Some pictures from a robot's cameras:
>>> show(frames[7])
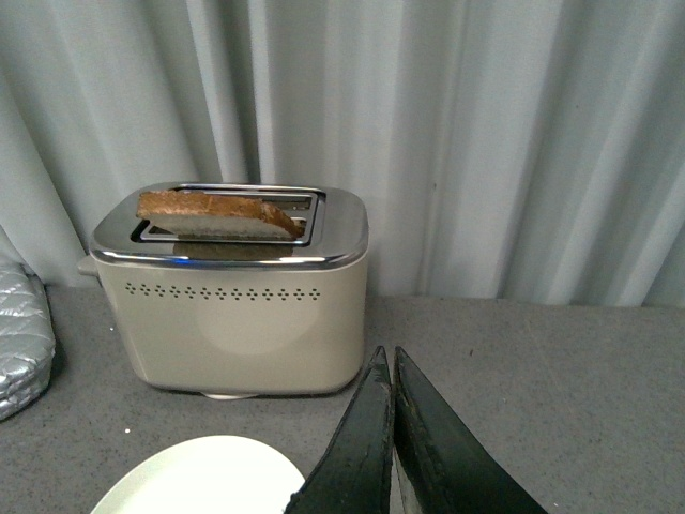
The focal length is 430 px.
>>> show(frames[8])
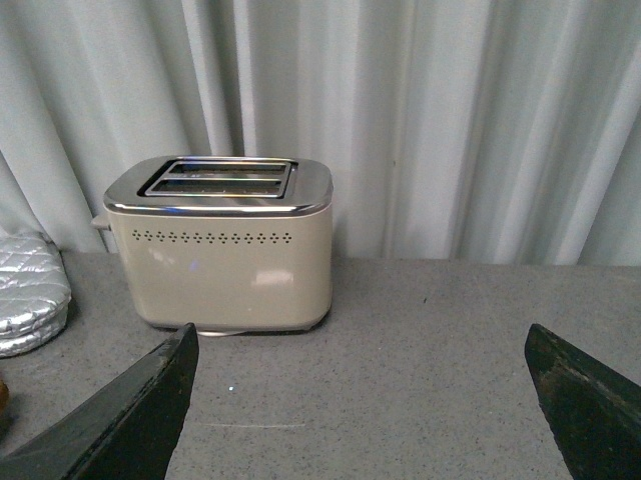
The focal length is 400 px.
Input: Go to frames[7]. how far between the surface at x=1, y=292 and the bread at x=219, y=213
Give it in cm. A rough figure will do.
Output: 44cm
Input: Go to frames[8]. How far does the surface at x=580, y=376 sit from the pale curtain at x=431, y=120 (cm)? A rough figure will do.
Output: 53cm
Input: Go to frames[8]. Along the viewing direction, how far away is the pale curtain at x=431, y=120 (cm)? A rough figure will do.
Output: 56cm
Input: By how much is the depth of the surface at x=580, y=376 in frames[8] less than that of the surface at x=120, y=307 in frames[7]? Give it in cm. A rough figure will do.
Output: 30cm
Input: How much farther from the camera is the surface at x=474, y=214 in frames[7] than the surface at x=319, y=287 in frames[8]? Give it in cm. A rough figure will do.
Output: 9cm
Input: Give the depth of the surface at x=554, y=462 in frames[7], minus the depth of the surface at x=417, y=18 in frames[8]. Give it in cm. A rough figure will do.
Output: -12cm
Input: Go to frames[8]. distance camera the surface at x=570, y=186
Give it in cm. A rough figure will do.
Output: 61cm
